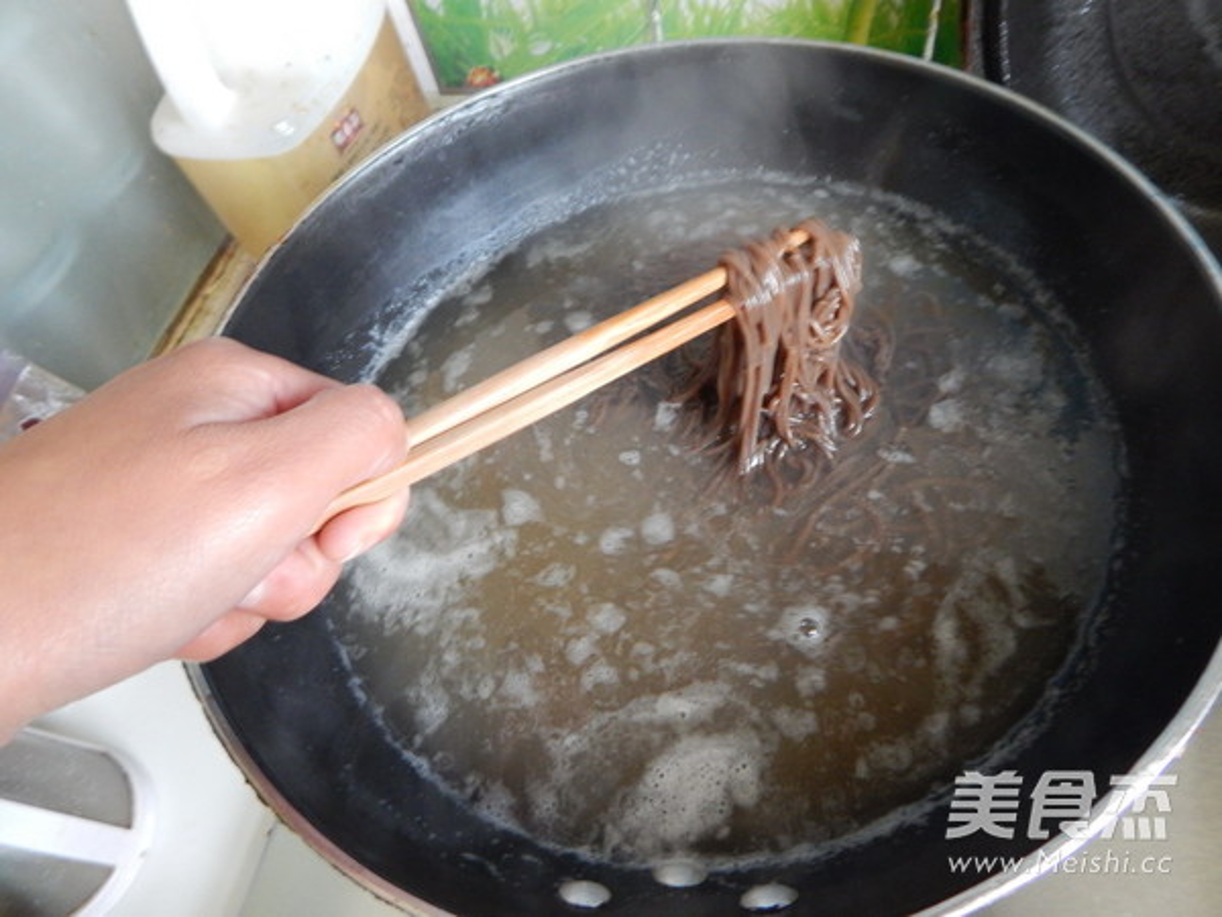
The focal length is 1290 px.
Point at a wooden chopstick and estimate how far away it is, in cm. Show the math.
Location: (544, 386)
Edge pixels: (316, 528), (805, 239)
Apparent size = √((805 - 316)² + (528 - 239)²) = 568 px
Actual size ≈ 17.0 cm
Depth = focal length × actual size / apparent size = 1290 × 17.0 / 568 = 38.6 cm
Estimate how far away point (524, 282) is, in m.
0.514
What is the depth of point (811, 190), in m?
0.518
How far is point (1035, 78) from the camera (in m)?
0.487
